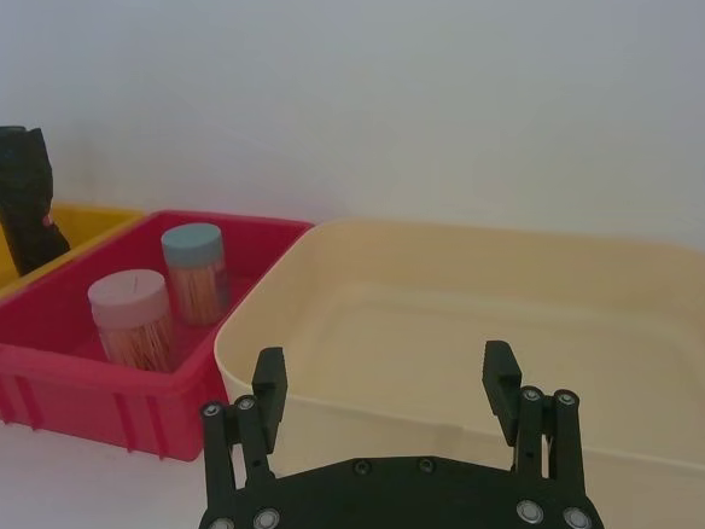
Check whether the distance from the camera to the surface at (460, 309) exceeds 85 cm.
No.

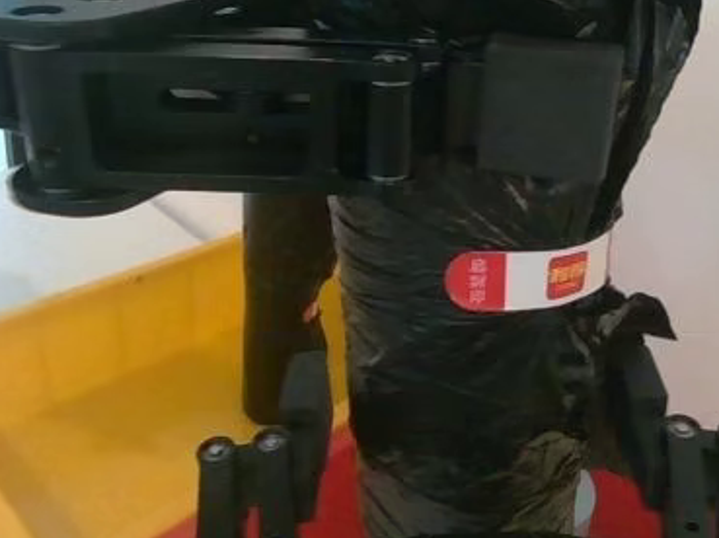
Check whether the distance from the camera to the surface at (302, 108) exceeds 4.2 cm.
Yes.

